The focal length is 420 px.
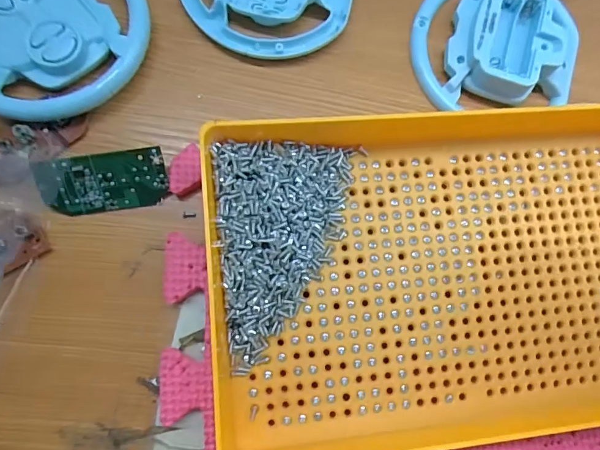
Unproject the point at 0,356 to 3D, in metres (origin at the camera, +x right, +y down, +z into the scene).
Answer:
(-0.137, 0.062, 0.208)

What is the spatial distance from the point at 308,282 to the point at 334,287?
13 mm

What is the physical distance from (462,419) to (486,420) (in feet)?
0.040

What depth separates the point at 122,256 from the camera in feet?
0.739

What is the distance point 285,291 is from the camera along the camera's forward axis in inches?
7.79

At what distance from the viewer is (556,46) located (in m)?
0.231

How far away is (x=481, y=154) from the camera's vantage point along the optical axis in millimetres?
220

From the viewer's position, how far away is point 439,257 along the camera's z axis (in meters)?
0.206

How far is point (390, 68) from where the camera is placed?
0.818 feet

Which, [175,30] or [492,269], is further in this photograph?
[175,30]

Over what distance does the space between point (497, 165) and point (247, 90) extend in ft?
0.472

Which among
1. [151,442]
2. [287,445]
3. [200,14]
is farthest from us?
[200,14]

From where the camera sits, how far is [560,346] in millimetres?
198

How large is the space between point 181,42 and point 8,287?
0.154 m

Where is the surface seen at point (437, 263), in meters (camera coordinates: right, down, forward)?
(0.070, 0.020, 0.206)

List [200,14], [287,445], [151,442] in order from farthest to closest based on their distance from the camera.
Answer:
[200,14] > [151,442] > [287,445]

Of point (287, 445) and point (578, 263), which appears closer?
point (287, 445)

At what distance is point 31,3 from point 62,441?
0.218 meters

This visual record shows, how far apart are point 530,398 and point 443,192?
0.360 ft

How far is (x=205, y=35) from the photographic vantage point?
0.812 ft

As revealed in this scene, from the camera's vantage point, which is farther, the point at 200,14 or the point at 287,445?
the point at 200,14

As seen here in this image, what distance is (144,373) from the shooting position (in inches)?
8.33

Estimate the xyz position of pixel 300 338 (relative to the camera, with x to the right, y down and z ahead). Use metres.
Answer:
(0.001, 0.054, 0.198)
